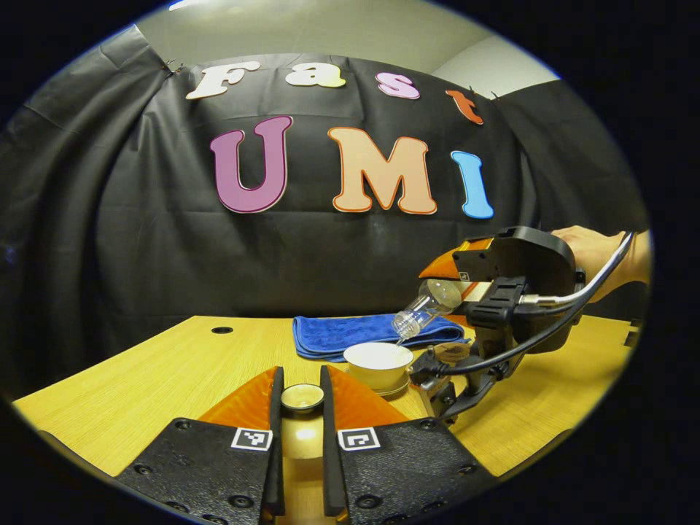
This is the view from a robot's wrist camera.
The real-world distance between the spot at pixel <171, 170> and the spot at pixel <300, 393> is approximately 77.6 cm.
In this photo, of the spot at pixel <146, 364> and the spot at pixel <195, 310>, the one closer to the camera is the spot at pixel <146, 364>.
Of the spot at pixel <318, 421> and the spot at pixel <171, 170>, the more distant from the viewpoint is the spot at pixel <171, 170>.
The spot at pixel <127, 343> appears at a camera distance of 40.0 cm.
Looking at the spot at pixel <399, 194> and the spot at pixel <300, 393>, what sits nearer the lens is the spot at pixel <300, 393>.
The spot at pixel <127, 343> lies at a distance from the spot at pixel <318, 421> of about 70.9 cm.
